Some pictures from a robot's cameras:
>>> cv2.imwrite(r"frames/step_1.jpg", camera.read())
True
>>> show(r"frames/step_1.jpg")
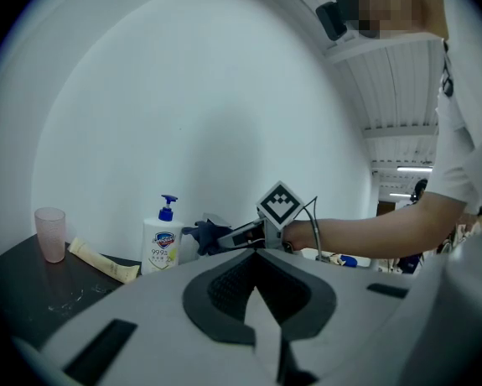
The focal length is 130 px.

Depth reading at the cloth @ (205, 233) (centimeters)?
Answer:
26.0
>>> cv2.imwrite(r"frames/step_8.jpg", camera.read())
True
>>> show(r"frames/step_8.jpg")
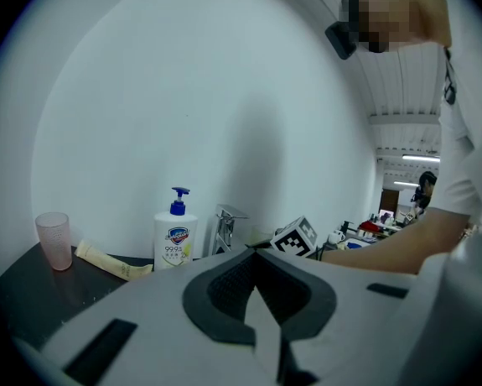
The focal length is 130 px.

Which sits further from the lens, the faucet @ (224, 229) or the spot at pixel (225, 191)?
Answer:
spot at pixel (225, 191)
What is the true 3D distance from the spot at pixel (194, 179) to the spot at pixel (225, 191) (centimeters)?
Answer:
9.8
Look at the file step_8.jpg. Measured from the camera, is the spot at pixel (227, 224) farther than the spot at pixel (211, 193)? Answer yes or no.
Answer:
No
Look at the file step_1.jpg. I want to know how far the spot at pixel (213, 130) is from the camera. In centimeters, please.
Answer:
36.1
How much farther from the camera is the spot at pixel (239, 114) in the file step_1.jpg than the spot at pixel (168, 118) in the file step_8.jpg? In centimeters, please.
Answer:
13.4
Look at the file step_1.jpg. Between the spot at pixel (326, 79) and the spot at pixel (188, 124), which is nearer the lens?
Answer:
spot at pixel (188, 124)
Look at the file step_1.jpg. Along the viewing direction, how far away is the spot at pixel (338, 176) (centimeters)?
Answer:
90.0
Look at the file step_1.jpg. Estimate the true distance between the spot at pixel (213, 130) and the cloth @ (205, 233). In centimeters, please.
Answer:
29.6
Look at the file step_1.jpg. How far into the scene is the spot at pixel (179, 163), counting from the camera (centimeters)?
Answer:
32.8
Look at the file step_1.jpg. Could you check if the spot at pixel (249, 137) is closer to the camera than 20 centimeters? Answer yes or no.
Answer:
No
